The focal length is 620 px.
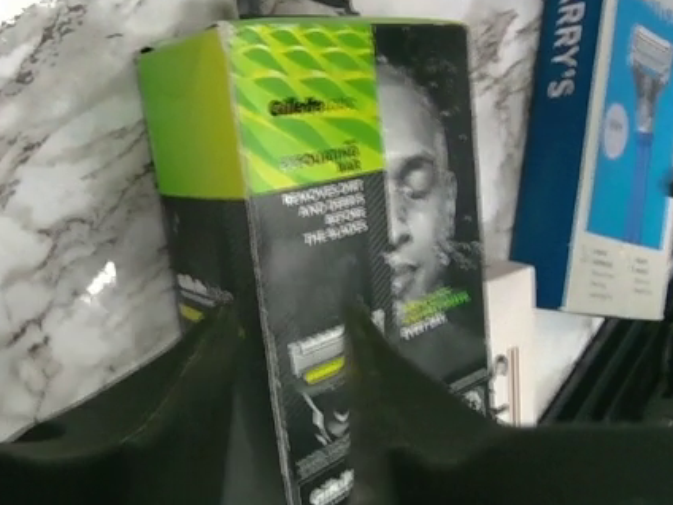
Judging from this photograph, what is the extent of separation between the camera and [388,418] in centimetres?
8.1

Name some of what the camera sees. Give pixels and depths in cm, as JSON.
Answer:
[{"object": "black box", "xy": [337, 151], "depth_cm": 17.5}]

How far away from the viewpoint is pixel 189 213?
180mm

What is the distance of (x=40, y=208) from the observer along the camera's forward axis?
0.176 m

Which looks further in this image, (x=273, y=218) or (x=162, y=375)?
(x=273, y=218)

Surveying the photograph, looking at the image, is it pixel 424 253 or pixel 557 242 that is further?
pixel 557 242

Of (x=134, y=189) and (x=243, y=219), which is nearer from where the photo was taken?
(x=243, y=219)

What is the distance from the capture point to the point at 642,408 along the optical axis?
44.0 centimetres

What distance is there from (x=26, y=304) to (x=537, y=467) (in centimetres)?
17.4

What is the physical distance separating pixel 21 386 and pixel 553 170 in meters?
0.254

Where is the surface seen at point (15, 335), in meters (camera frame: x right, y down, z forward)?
(-0.092, 0.024, 0.175)

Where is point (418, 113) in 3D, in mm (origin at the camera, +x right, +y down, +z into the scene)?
(26, -44, 196)

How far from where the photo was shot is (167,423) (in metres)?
0.079

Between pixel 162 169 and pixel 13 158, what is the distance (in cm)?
4.2

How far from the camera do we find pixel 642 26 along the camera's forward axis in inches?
12.91

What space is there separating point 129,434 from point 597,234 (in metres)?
0.292

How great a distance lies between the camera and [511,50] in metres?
0.314

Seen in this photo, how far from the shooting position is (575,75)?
309mm
